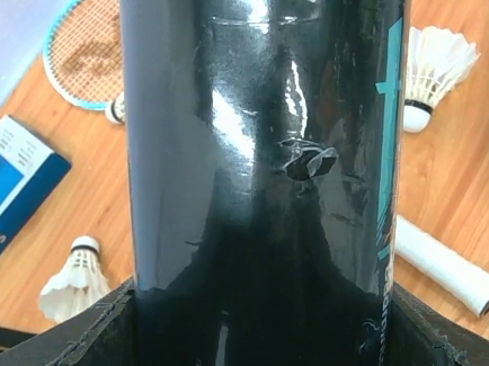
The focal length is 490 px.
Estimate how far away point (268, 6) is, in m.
0.082
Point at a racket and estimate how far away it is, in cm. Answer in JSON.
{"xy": [82, 44], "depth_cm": 62.5}
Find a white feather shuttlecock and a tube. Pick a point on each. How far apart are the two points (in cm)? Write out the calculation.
White feather shuttlecock: pixel (76, 287), depth ≈ 42.9 cm
Tube: pixel (265, 55), depth ≈ 8.4 cm
Gap across the image ≈ 18.8 cm
Depth gap = 42.9 - 8.4 = 34.5 cm
Distance = √(gap across the image² + depth gap²) = √(18.8² + 34.5²) = 39.3 cm
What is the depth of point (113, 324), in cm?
10.8
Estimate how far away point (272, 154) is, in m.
0.089
